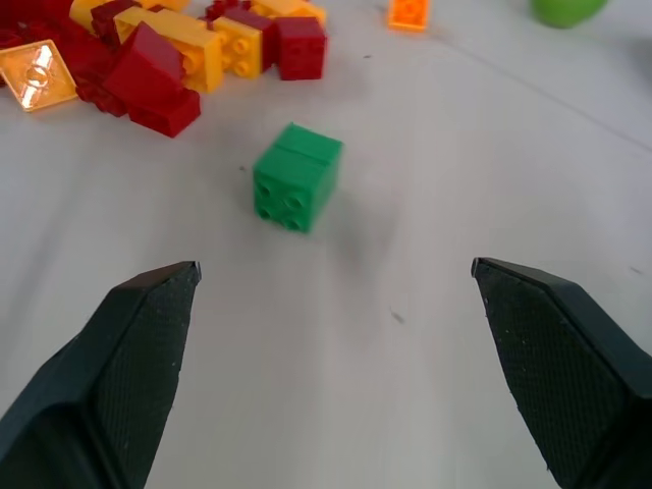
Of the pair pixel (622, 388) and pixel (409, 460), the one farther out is pixel (409, 460).
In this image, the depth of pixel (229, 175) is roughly 22.0 cm.
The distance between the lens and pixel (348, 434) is 14.5 cm.
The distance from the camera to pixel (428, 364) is 16.4 cm.
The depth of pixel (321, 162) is 19.1 cm.
